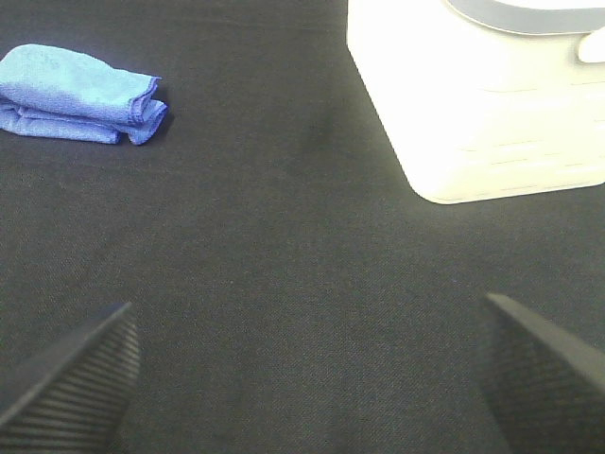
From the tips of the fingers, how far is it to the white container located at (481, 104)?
about 0.293 meters
